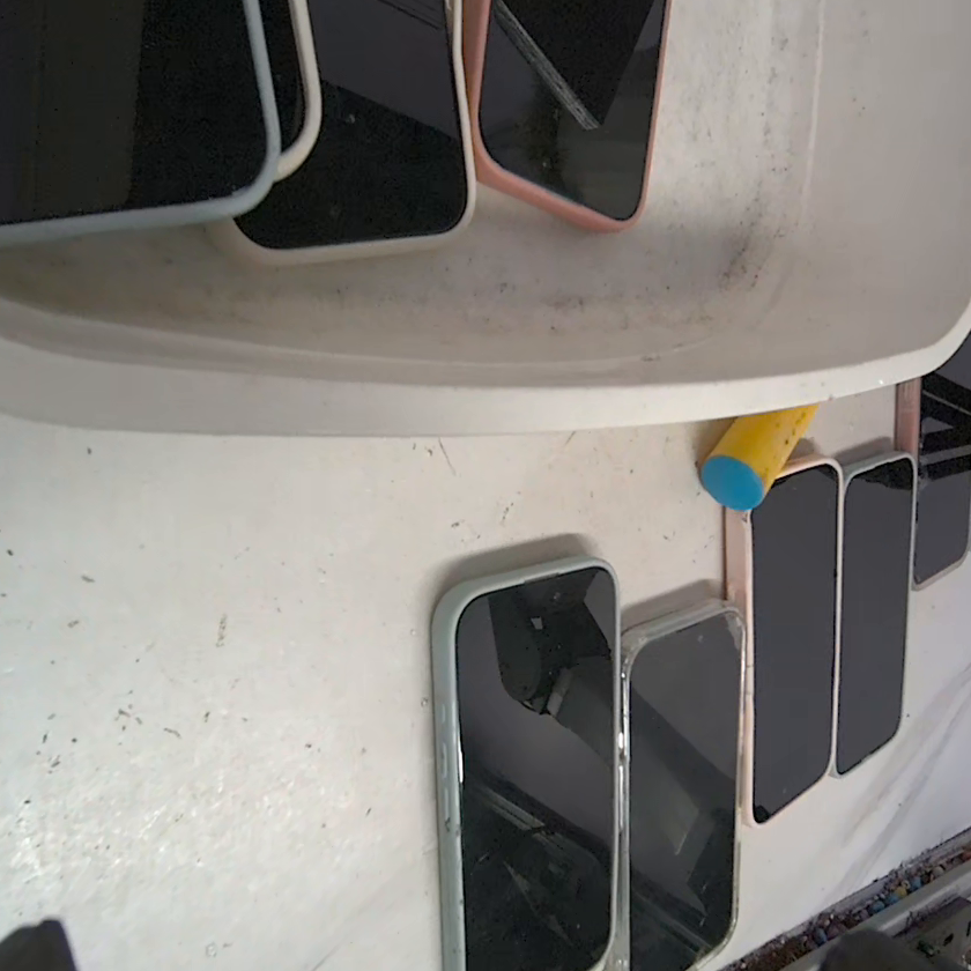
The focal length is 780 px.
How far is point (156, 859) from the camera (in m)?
0.199
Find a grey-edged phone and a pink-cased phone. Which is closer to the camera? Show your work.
Grey-edged phone: pixel (880, 481), depth: about 38.7 cm
Pink-cased phone: pixel (494, 173), depth: about 22.4 cm
Compare the depths: 22.4 < 38.7
Closer: pink-cased phone
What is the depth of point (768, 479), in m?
0.300
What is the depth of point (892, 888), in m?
0.497
